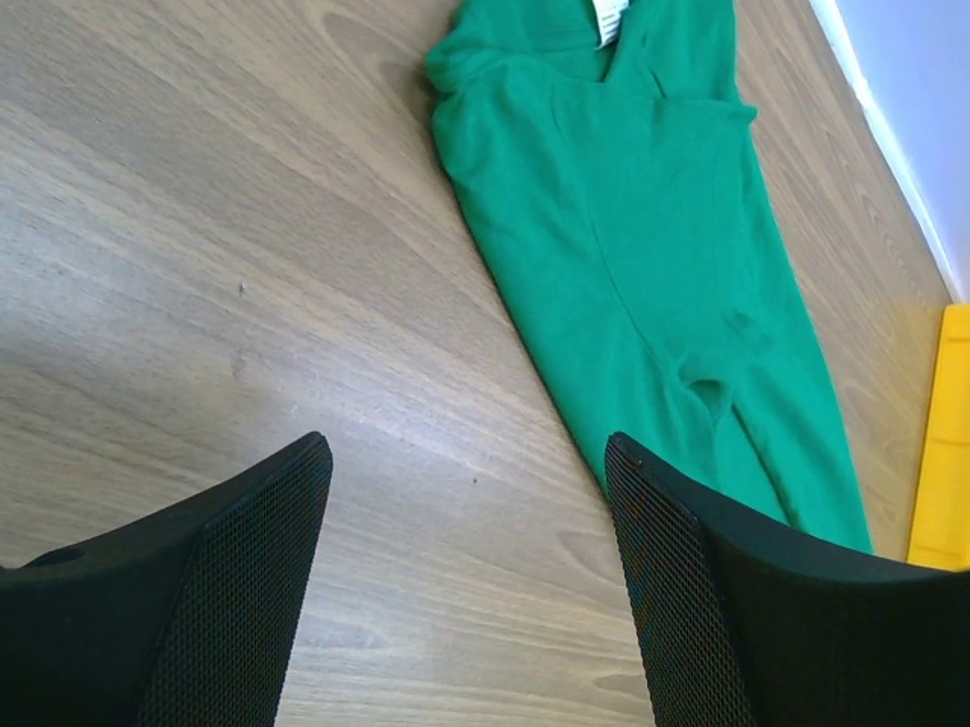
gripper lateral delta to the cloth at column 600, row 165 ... right by 6.4 centimetres
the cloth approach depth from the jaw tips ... 19.1 centimetres
